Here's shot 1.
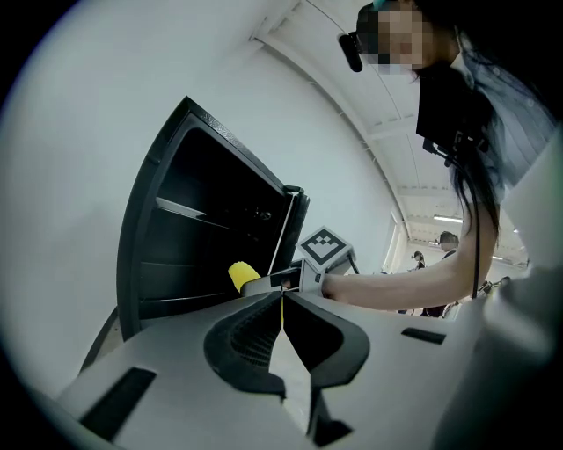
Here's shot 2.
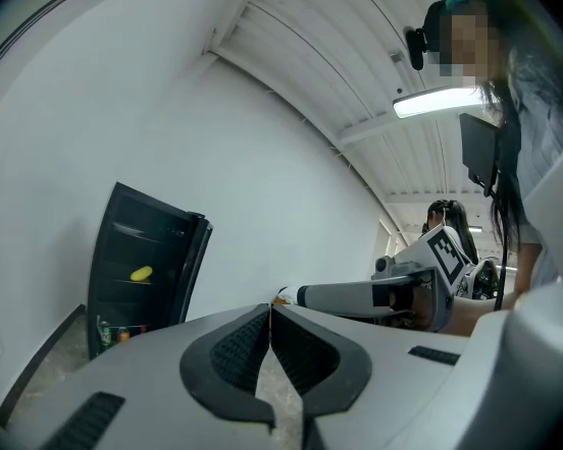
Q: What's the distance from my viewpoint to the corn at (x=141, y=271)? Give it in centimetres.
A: 55 cm
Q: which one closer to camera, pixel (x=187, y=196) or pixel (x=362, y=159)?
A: pixel (x=187, y=196)
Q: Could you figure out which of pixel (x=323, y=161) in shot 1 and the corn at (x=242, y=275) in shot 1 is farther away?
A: pixel (x=323, y=161) in shot 1
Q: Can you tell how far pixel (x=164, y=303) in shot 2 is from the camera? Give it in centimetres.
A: 58 cm
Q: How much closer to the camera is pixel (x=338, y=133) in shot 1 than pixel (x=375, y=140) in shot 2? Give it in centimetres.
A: 45 cm
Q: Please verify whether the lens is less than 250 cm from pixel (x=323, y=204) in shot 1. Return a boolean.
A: true
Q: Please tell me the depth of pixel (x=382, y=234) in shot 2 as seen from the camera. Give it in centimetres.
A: 338 cm
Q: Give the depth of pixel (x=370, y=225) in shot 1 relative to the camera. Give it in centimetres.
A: 215 cm
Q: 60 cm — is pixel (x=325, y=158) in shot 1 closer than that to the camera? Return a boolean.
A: false
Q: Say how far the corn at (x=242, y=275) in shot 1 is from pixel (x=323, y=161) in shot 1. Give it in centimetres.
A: 148 cm
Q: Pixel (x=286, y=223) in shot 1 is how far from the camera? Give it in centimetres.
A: 41 cm
